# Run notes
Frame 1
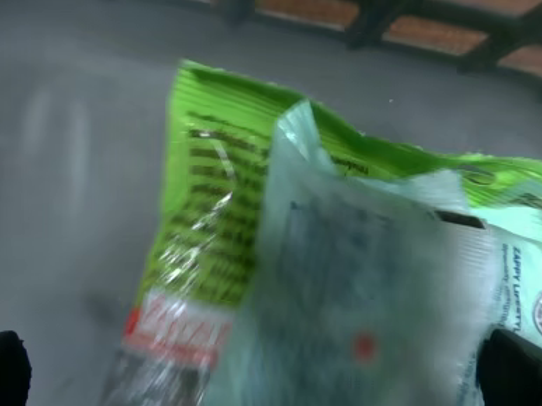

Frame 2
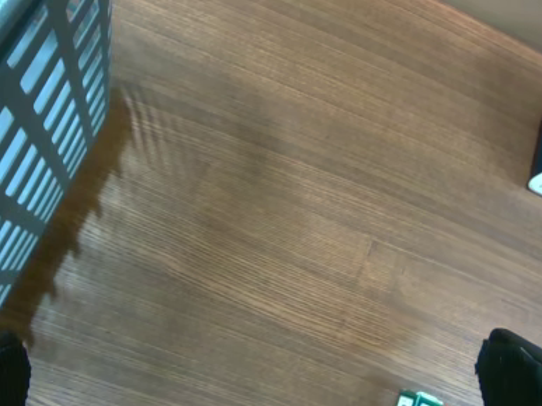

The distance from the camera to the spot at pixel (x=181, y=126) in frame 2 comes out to 40 centimetres.
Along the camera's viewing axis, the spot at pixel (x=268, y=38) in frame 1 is 14 centimetres out.
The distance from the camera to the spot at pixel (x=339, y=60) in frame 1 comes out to 14 centimetres.
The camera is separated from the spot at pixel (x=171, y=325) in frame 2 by 37 centimetres.
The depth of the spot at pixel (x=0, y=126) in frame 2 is 16 centimetres.
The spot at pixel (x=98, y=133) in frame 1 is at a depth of 13 centimetres.
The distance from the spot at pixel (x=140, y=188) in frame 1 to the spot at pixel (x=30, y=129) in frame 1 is 4 centimetres.
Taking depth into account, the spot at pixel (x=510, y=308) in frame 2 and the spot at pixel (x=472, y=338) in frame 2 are 5 centimetres apart.
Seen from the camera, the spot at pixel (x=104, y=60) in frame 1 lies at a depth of 13 centimetres.
